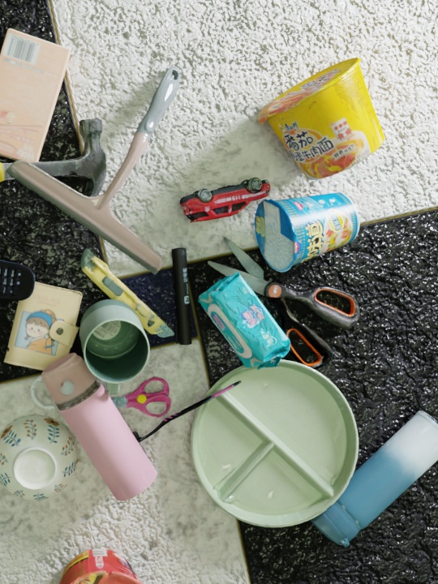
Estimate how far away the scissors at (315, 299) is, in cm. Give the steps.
Edge pixels: (223, 238), (355, 323)
True span across the view ≈ 21.4 cm
Span in pixels = √((355 − 223)² + (323 − 238)²) = 157 px
Focal length ≈ 740 px
Depth = focal length × true span ÷ span in pixels = 740 × 21.4 ÷ 157 = 100.9 cm
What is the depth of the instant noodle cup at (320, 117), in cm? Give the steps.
Edge pixels: (257, 119), (360, 61)
True span across the view ≈ 15.1 cm
Span in pixels = √((360 − 257)² + (119 − 61)²) = 118 px
Depth = focal length × true span ÷ span in pixels = 740 × 15.1 ÷ 118 = 94.7 cm
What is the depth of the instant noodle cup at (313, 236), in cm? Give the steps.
Edge pixels: (254, 229), (359, 229)
True span across the view ≈ 13.8 cm
Span in pixels = 359 − 254 = 105 px
Depth = focal length × true span ÷ span in pixels = 740 × 13.8 ÷ 105 = 97.3 cm
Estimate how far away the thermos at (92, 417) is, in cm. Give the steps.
Edge pixels: (56, 361), (141, 493)
True span across the view ≈ 20.6 cm
Span in pixels = √((141 − 56)² + (493 − 361)²) = 157 px
Depth = focal length × true span ÷ span in pixels = 740 × 20.6 ÷ 157 = 97.1 cm
